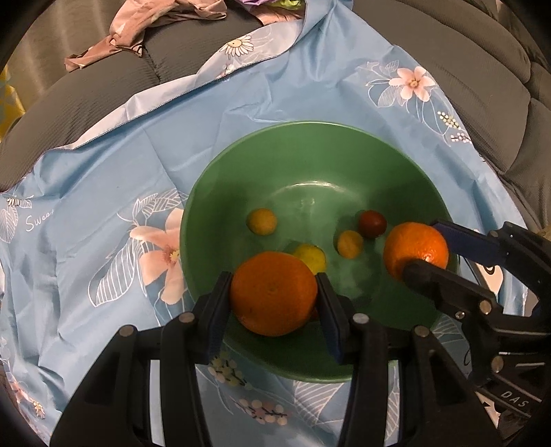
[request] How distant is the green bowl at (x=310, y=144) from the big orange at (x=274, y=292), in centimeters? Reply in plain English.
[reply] roughly 15.5 cm
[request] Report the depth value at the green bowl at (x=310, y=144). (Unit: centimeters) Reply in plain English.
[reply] About 19.5 cm from the camera.
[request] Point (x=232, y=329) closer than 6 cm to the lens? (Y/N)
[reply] N
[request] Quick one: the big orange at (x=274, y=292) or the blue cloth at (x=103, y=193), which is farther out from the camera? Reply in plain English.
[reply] That would be the blue cloth.
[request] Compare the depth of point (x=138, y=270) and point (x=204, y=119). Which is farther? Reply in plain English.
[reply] That would be point (x=204, y=119).
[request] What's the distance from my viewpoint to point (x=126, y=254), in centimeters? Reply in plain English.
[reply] Roughly 16.7 cm.
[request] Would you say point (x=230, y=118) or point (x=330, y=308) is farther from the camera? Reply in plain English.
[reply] point (x=230, y=118)
